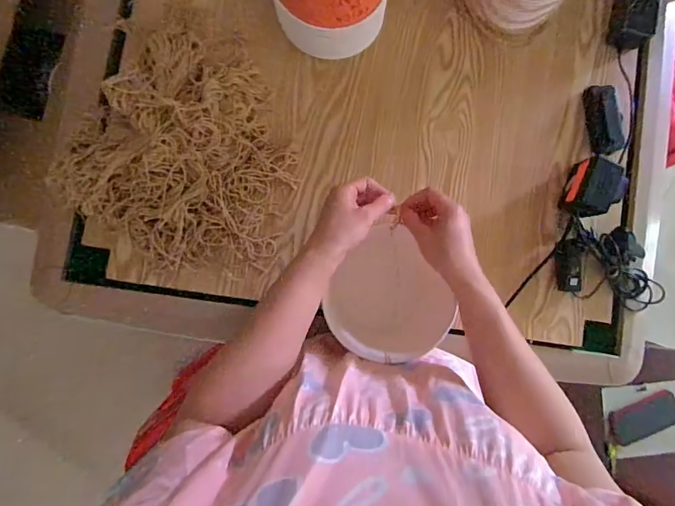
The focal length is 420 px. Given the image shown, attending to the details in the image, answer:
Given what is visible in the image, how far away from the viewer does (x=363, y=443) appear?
333mm

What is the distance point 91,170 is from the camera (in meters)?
0.59

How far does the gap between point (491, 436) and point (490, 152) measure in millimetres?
449

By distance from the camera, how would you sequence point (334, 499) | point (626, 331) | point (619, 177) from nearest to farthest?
1. point (334, 499)
2. point (619, 177)
3. point (626, 331)

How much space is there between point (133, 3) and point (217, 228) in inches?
14.41

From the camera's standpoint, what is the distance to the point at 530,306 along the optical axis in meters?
0.63

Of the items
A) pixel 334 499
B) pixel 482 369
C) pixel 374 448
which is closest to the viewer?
pixel 334 499

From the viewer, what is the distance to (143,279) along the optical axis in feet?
2.07

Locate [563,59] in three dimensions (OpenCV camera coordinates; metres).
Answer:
(0.371, -0.318, 0.641)

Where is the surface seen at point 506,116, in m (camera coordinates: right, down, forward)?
(0.273, -0.222, 0.647)

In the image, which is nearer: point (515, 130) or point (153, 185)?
point (153, 185)

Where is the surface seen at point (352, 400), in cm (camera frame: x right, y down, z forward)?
(1.4, 12.5, 37.6)

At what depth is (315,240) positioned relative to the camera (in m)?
0.45

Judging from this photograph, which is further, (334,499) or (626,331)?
(626,331)

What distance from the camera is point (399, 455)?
1.067 ft

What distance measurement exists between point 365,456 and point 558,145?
0.56 m

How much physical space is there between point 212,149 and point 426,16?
38.8 cm

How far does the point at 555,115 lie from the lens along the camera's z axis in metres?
0.64

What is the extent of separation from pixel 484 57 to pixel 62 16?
0.64 m

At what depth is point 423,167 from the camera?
63.8 centimetres

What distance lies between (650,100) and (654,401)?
2.379 ft

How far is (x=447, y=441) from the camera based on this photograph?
1.110 ft
